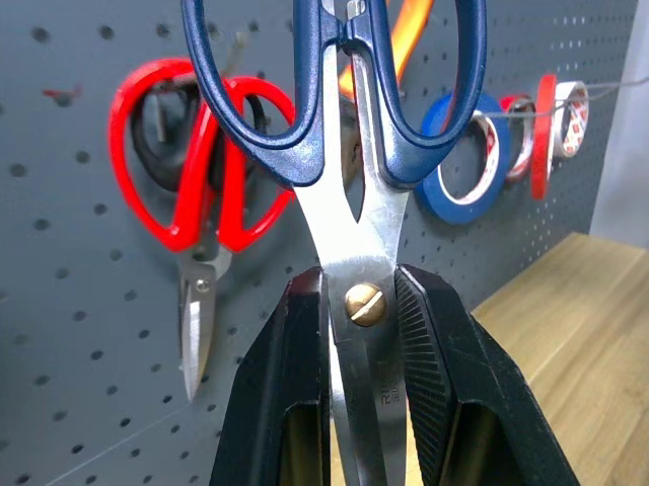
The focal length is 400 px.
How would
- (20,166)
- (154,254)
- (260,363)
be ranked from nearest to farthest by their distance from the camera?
(260,363)
(20,166)
(154,254)

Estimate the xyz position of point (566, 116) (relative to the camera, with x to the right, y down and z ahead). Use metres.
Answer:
(0.261, -0.140, 0.421)

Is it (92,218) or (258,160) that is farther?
(92,218)

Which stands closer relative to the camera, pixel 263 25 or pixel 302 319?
pixel 302 319

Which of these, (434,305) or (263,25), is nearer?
(434,305)

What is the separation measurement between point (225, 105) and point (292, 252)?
0.173 metres

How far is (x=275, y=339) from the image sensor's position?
2.86 inches

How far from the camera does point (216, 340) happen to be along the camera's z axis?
24.5 centimetres

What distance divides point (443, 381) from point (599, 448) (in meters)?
0.319

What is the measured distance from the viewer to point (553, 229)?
0.541 metres

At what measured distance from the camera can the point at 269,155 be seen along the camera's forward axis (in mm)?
91

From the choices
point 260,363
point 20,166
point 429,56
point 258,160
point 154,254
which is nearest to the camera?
point 260,363

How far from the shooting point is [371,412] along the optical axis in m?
0.101

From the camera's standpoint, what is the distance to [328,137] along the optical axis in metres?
0.096

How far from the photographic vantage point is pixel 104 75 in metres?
0.176

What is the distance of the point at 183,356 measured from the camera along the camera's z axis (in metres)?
0.216

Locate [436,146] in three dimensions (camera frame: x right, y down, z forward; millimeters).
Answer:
(28, -25, 100)

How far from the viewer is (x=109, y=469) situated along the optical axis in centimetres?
23.3

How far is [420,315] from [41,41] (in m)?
0.187

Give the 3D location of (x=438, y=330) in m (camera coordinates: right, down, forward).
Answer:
(0.021, 0.015, 0.072)

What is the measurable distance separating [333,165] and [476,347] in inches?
2.04

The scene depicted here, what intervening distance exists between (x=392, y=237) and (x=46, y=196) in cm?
16.2

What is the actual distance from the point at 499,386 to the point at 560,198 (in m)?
0.565
